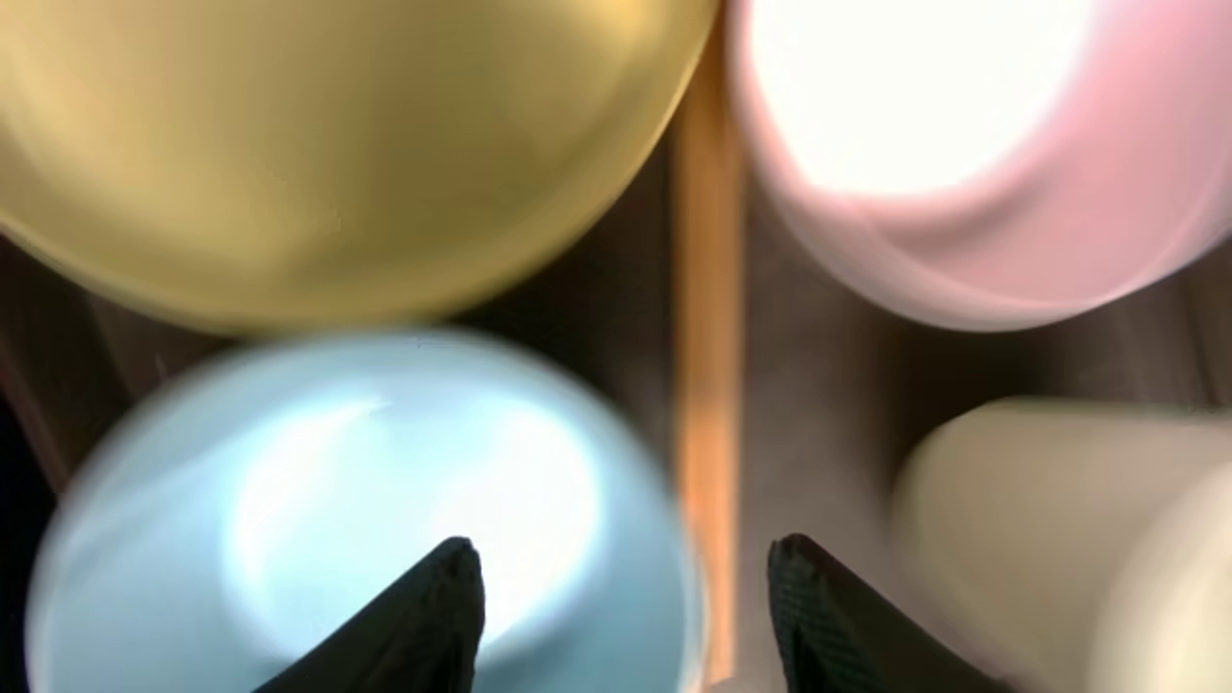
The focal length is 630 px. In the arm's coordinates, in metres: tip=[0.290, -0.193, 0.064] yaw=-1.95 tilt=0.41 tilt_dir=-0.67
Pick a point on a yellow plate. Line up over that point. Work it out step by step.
Yellow plate: pixel (297, 164)
Going straight down, the gripper lands at: (584, 461)
Error right in the image ≈ -0.070 m
Error up in the image ≈ 0.073 m
Image right, in the arm's axes = (cos(yaw), sin(yaw)) = (cos(-1.95), sin(-1.95)) = (-0.370, -0.929)
Image up, in the arm's axes = (-sin(yaw), cos(yaw)) = (0.929, -0.370)
Move = error right · image right + error up · image up = -0.070 · (-0.370, -0.929) + 0.073 · (0.929, -0.370) = (0.094, 0.038) m
Target = tip + move = (0.290, -0.193) + (0.094, 0.038) = (0.384, -0.155) m
Length of the move = √(0.094² + 0.038²) = 0.101 m
Already lined up (within 0.02 m)? 0.101 ≥ 0.02, so no
